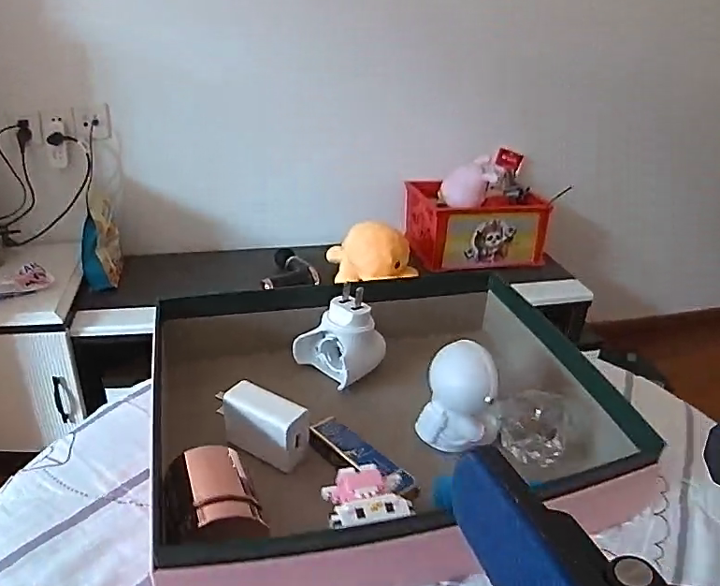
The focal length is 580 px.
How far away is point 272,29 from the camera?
1.242 m

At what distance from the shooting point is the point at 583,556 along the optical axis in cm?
8.0

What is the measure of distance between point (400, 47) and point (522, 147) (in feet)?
1.463

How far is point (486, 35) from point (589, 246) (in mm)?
735

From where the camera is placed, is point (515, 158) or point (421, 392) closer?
point (421, 392)

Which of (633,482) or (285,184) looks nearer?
(633,482)

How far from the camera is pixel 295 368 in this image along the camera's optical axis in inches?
17.13

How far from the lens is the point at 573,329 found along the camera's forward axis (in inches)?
53.32

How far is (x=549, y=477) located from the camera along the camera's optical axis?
1.103ft

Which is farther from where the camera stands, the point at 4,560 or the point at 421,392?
the point at 421,392

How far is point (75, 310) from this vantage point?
110.3 cm

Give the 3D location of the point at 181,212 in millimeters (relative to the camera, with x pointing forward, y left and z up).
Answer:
(1365, 435, 199)

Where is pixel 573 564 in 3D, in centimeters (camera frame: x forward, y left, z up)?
(7.8, -3.5, -4.1)

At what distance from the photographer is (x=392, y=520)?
250 millimetres

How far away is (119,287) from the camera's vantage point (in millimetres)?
1207

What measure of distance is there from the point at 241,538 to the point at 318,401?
0.576 ft

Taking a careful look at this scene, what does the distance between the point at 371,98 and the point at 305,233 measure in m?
0.384
